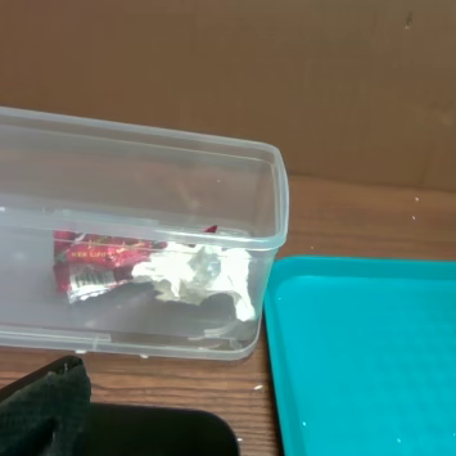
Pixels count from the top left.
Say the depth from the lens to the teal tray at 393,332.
362 millimetres
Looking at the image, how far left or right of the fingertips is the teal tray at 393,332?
90 millimetres to the right
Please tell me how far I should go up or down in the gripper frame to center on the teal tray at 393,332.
165 millimetres down
